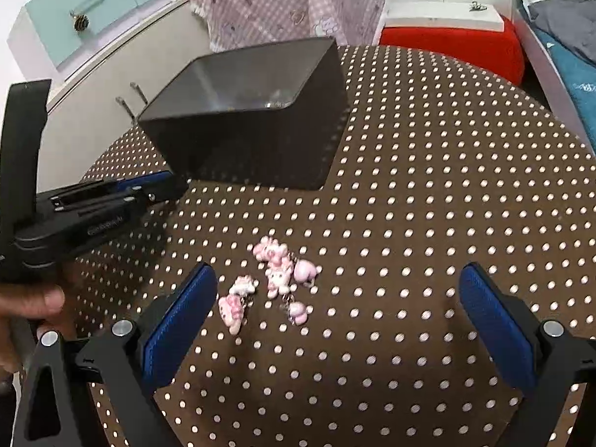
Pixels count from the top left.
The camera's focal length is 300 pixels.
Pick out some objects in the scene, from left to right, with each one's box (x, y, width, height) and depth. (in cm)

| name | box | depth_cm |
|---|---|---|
| black plastic box | [138, 38, 210, 152] | 15.5 |
| pink charm | [218, 294, 26, 42] | 14.7 |
| pink charm | [229, 275, 27, 22] | 15.4 |
| pink charm | [252, 236, 26, 26] | 16.8 |
| pink charm | [265, 257, 28, 42] | 15.5 |
| pink charm | [288, 301, 20, 25] | 13.9 |
| pink charm | [293, 259, 25, 25] | 15.3 |
| red stool | [380, 17, 144, 68] | 111.8 |

